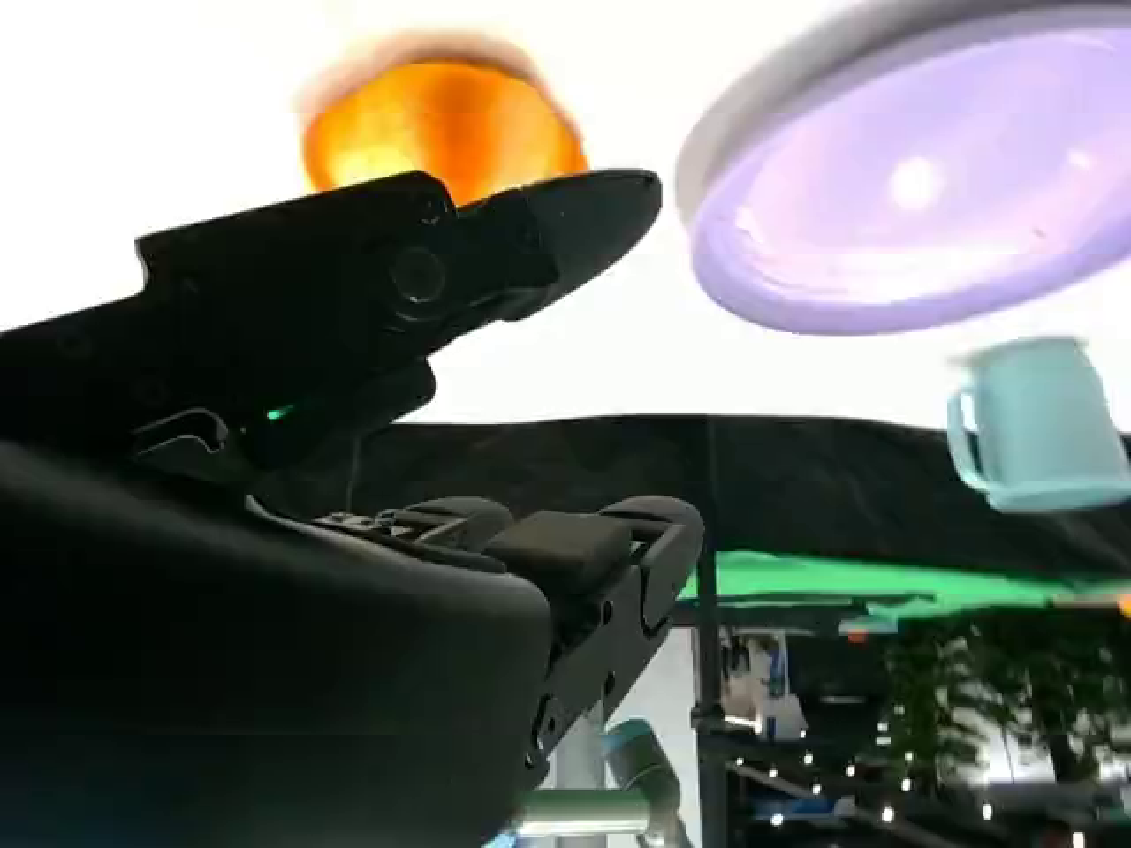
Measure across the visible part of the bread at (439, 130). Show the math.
Real size ~ 9.6 cm
Endpoints: (315, 117), (580, 146)
Size in the image = sqrt((580 - 315)**2 + (146 - 117)**2) = 267 px
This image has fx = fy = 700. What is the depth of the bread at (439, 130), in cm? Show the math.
Depth = focal length * real size / size in the image = 700 * 9.6 / 267 = 25.2 cm
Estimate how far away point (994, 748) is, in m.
3.746
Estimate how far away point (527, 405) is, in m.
0.543
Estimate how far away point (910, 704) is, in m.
3.815
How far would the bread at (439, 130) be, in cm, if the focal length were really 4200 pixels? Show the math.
Depth = focal length * real size / size in the image = 4200 * 9.6 / 267 = 151.0 cm
